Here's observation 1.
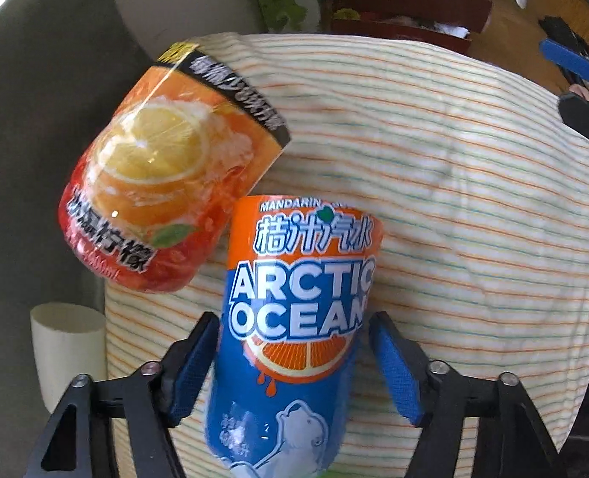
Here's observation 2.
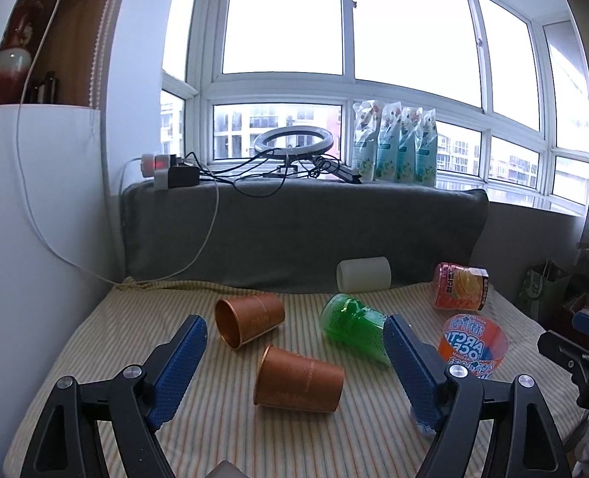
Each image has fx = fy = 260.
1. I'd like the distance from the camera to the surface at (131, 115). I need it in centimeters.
52 centimetres
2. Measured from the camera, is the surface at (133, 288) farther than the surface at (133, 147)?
nope
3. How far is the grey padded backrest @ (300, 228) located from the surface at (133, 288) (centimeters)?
37 centimetres
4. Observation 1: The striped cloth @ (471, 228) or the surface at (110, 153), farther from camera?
the striped cloth @ (471, 228)
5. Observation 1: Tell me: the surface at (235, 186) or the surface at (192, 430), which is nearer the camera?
the surface at (235, 186)
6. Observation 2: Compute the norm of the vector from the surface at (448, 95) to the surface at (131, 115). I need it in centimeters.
151 centimetres
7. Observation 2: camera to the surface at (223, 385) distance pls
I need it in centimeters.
27 centimetres
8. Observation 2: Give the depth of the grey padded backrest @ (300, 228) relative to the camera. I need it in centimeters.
50 centimetres
